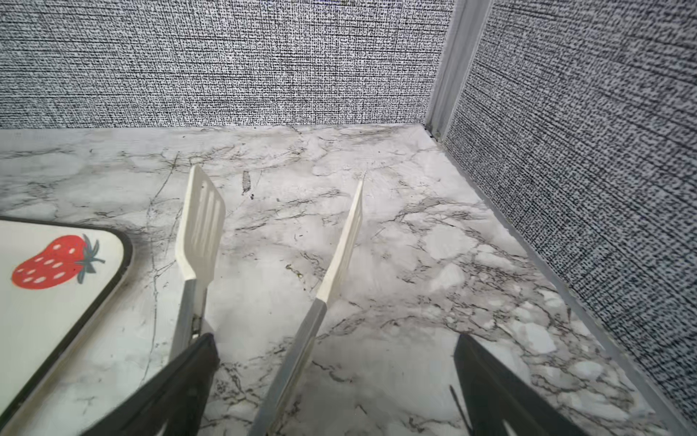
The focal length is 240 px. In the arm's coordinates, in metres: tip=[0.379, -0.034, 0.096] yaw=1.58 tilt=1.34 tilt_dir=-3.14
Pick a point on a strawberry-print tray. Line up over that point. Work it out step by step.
Strawberry-print tray: pixel (64, 264)
Going straight down, the gripper lands at: (342, 416)
Error right in the image: about -0.237 m
Error up in the image: about 0.089 m
Image right, in the arm's axes = (cos(yaw), sin(yaw)) = (cos(1.58), sin(1.58)) = (-0.009, 1.000)
Image up, in the arm's axes = (-sin(yaw), cos(yaw)) = (-1.000, -0.009)
Move = error right * image right + error up * image up = -0.237 * (-0.009, 1.000) + 0.089 * (-1.000, -0.009) = (-0.087, -0.238) m
New position = tip + move = (0.379, -0.034) + (-0.087, -0.238) = (0.292, -0.272) m
Length of the move = sqrt((-0.087)^2 + (-0.238)^2) = 0.253 m
Already lined up (within 0.02 m)? 0.253 >= 0.02, so no
